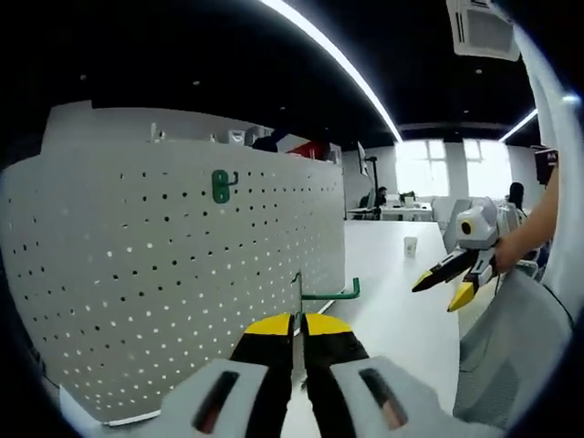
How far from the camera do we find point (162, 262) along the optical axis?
0.180 metres

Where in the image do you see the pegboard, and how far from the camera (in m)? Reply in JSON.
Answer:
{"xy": [174, 274], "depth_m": 0.192}

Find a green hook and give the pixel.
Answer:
(325,297)

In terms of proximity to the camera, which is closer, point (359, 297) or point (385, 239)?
point (359, 297)

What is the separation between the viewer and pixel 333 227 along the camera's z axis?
491mm

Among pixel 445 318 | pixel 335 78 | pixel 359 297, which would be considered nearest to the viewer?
pixel 445 318

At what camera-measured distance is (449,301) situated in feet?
1.232

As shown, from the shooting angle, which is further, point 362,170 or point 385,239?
point 362,170

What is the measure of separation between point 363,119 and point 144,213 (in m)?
4.654

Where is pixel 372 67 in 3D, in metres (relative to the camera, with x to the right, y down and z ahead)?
(1.154, -2.312, 1.997)

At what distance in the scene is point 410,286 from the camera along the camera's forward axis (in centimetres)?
51.9

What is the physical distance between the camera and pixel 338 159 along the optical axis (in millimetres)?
4918

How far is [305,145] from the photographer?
436.6 cm

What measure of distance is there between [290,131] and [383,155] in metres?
2.942

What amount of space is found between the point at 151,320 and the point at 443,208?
6020 mm

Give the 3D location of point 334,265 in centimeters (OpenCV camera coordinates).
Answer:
(10.6, 11.2, 50.5)

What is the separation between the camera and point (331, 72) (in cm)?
215.7

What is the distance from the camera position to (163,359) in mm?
161

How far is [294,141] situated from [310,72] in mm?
2142
